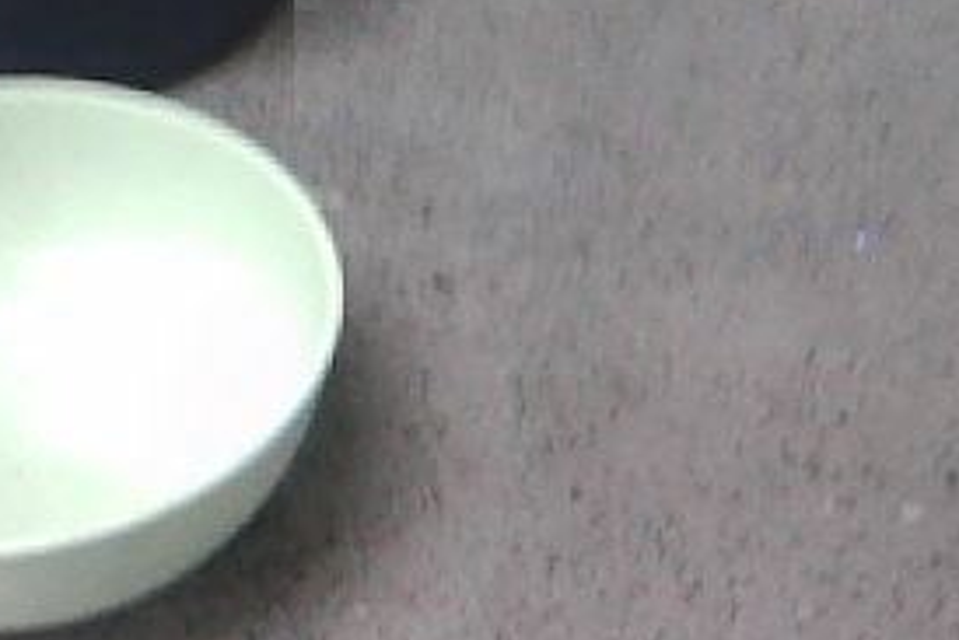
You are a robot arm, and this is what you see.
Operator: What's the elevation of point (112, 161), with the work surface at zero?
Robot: 0.041 meters
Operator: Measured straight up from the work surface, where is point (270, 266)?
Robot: 0.039 meters
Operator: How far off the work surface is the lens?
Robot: 0.279 meters
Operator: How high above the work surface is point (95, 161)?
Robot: 0.041 meters
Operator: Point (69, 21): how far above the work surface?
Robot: 0.032 meters
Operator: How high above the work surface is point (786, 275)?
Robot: 0.000 meters
